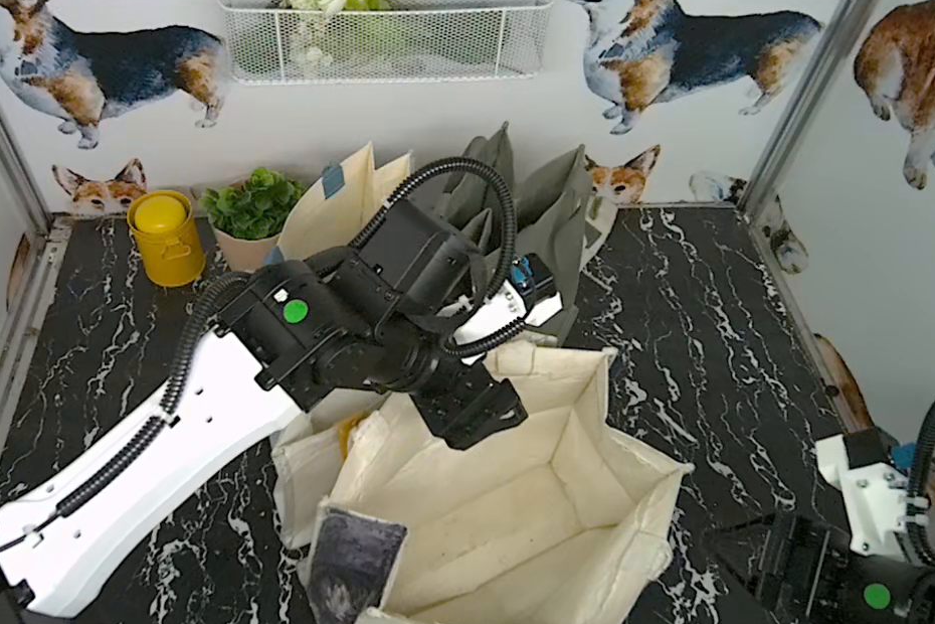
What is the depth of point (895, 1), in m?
0.954
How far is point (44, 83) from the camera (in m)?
1.080
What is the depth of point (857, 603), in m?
0.481
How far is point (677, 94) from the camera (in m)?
1.120
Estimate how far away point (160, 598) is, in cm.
85.2
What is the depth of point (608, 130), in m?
1.172
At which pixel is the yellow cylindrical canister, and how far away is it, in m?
(170, 246), 1.081 m
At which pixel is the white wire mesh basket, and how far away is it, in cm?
(372, 24), 86.8 cm
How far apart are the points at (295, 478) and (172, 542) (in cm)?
23.5
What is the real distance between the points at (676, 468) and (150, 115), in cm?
86.0
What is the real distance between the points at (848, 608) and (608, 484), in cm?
29.3
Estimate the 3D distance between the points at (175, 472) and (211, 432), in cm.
3.0
